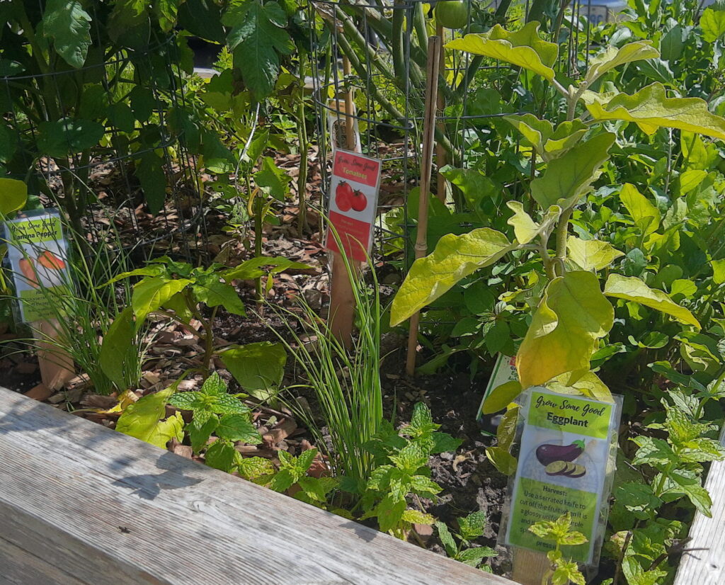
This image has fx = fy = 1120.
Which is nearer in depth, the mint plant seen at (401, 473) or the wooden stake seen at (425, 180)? The mint plant
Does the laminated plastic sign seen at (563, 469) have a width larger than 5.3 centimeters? Yes
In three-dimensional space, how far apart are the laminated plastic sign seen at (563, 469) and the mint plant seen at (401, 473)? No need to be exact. 17 centimeters
